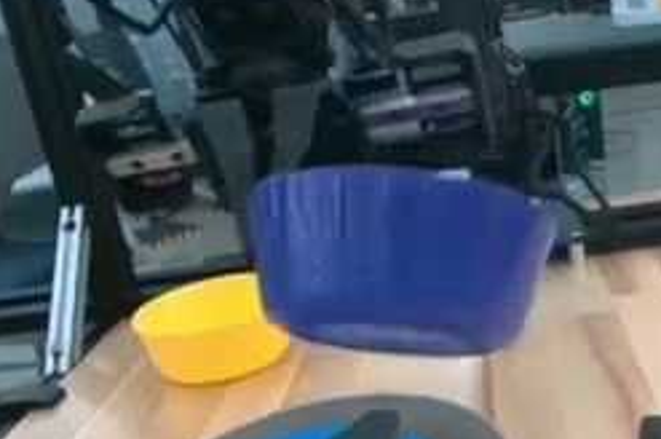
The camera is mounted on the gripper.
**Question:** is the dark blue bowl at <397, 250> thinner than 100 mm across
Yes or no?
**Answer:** yes

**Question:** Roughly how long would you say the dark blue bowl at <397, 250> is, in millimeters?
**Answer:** 91 mm

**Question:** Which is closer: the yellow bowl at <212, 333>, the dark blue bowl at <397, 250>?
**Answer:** the dark blue bowl

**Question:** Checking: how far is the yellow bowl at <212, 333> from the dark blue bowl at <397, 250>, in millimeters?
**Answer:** 371 mm

